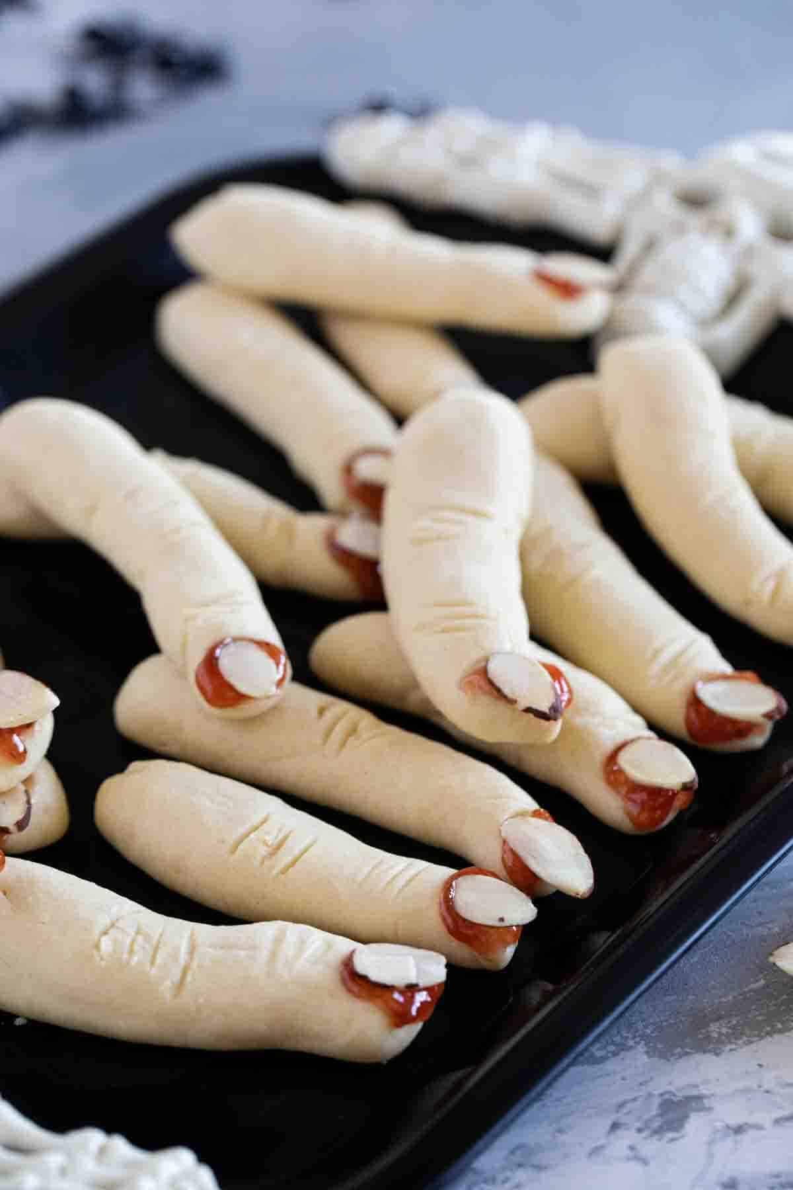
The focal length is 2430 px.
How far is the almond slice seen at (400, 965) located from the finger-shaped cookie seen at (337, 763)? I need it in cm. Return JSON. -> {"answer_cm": 6.1}
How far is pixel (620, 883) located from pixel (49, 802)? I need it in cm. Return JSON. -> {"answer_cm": 10.9}
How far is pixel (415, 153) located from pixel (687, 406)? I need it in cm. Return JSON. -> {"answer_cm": 18.1}
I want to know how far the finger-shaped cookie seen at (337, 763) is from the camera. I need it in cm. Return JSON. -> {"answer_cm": 46.2}
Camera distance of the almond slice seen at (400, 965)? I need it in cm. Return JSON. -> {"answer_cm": 41.0}
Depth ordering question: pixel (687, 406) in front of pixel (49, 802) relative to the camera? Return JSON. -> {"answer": false}
